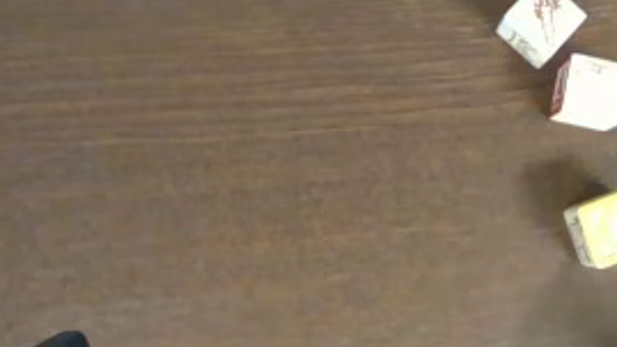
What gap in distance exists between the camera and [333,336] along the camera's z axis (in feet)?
1.231

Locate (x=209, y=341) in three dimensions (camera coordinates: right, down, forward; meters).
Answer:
(-0.044, 0.079, 0.381)

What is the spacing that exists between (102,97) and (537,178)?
0.728 feet

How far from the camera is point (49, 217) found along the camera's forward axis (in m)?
0.394

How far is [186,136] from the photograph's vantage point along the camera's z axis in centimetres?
39.1

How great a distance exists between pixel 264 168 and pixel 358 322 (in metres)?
0.089

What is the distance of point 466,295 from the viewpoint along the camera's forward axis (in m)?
0.370

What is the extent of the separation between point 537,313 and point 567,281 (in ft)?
0.073

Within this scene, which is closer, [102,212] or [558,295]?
[558,295]

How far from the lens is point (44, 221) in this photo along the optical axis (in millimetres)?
393

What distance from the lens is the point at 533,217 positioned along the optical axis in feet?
1.214

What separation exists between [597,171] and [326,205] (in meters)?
0.140

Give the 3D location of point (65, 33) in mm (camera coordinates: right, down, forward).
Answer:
(-119, -71, 402)

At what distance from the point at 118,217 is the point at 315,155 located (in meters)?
0.098

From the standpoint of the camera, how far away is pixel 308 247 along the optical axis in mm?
380

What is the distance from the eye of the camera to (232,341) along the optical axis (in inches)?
14.96

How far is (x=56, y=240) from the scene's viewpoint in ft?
1.287

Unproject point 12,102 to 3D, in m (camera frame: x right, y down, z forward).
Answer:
(-0.141, -0.036, 0.401)

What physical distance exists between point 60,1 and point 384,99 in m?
0.170
